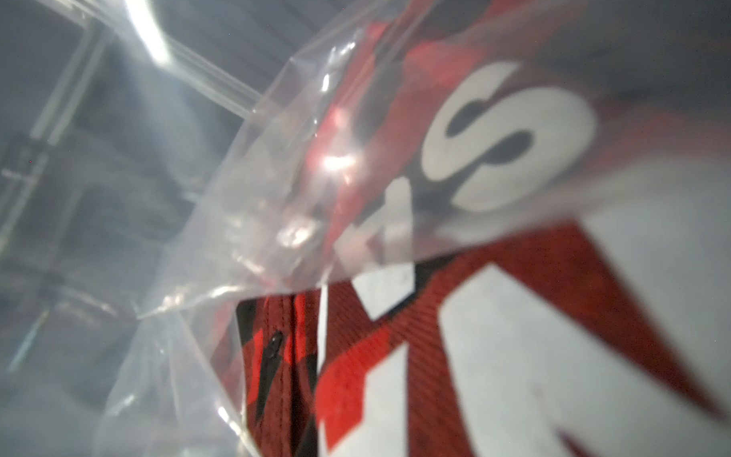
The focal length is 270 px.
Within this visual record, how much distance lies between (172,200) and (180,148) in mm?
94

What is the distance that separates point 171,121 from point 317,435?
60.3 centimetres

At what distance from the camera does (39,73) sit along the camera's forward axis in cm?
40.1

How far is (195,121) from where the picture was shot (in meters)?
0.514

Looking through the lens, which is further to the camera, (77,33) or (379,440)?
(77,33)

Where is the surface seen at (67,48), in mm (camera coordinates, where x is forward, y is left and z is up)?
(417, 484, 272)

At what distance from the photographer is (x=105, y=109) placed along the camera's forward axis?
444mm

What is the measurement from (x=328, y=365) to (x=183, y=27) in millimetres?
575

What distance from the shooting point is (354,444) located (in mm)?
64

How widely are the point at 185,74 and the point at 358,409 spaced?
626 mm

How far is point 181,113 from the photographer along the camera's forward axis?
1.648 ft

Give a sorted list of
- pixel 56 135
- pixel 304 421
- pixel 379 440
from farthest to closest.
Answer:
pixel 56 135 > pixel 304 421 > pixel 379 440

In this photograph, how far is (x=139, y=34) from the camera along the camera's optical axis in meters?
0.450

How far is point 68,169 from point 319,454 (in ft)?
1.976

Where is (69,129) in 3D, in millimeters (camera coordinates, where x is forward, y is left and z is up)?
(418, 480, 150)

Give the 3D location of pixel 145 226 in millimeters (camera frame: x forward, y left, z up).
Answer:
(473, 399, 4)

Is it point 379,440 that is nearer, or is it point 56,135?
point 379,440

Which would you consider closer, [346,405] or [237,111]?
[346,405]

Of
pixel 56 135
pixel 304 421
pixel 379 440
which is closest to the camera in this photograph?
pixel 379 440

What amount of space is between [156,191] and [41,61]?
0.763ft

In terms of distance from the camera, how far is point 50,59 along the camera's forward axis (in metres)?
0.407

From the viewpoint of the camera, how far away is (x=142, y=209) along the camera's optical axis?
0.471 m

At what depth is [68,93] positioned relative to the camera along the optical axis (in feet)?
1.357
